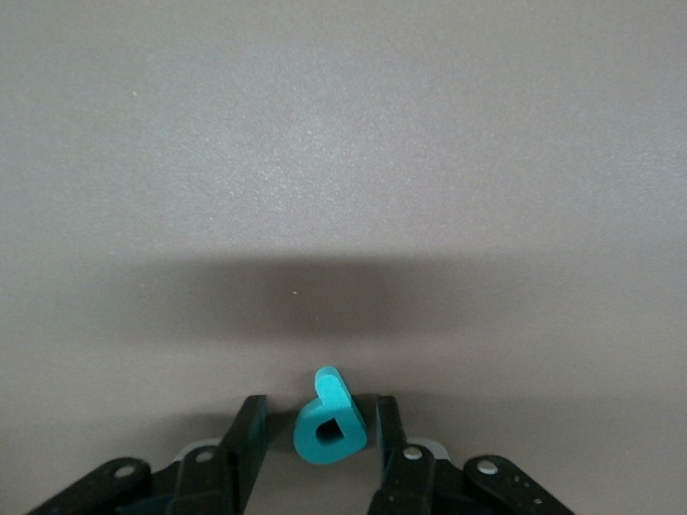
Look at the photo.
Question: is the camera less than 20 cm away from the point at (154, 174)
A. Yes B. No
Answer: A

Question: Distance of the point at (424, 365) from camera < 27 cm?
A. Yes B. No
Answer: A

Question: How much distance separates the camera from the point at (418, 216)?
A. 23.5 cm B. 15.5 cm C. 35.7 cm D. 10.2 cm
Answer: B

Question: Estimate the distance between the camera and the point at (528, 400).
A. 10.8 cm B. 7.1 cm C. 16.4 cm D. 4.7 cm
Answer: C

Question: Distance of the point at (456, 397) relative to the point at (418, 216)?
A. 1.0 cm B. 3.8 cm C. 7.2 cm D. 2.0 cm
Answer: C

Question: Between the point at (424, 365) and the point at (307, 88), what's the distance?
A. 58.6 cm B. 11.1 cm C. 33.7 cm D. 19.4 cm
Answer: B

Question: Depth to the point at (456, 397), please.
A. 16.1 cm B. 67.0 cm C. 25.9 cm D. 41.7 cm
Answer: A

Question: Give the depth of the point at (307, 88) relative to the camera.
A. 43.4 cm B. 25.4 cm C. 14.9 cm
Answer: C

